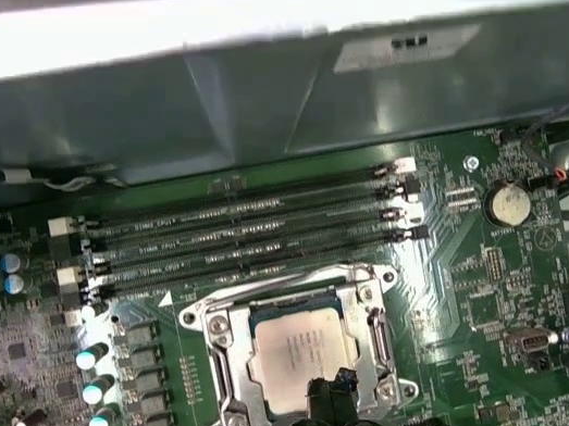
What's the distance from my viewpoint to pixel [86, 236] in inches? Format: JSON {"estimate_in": 7.4}
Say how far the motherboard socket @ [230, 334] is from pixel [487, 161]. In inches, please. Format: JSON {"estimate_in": 6.0}
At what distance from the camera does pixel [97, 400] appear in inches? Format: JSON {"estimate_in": 7.3}
